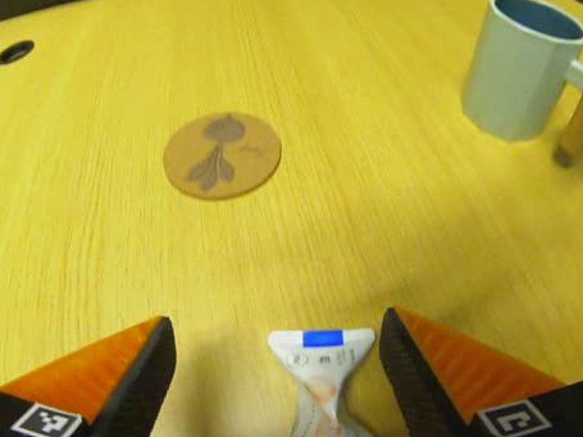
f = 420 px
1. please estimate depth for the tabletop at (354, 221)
227 mm or so.
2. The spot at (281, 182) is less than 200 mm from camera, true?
no
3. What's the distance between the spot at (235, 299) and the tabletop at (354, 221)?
Somewhere around 80 mm.
